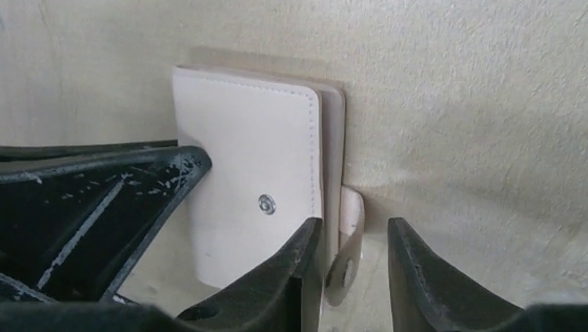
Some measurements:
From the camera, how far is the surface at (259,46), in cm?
19.0 centimeters
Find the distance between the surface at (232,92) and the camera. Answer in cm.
18.9 centimeters
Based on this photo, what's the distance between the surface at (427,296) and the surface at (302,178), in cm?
10.9 centimeters
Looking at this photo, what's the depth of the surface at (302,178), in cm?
18.5 centimeters
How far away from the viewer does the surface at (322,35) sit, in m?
0.171 meters
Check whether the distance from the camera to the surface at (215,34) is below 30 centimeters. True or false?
true
